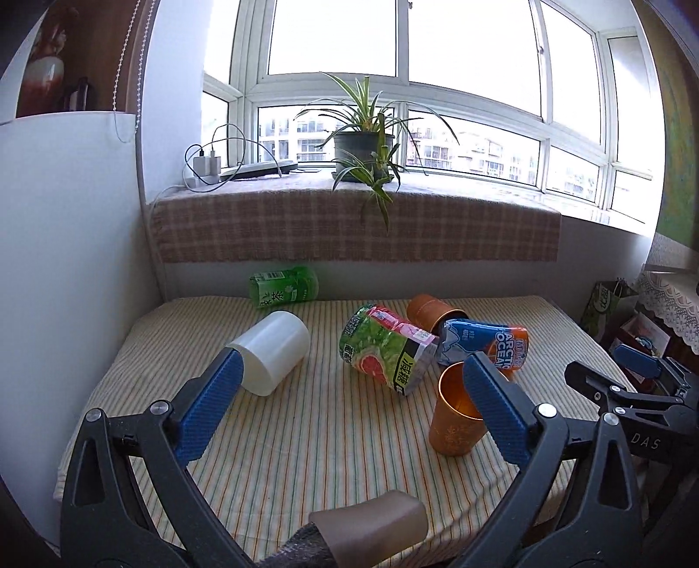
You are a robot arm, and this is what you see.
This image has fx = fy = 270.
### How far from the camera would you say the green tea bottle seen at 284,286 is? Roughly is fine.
about 44 cm

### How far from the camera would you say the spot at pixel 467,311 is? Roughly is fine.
about 46 cm

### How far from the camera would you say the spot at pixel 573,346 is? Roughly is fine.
about 35 cm

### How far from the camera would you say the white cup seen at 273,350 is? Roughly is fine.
about 27 cm

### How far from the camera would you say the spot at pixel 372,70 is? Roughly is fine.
about 95 cm

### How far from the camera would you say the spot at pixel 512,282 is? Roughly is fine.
about 55 cm

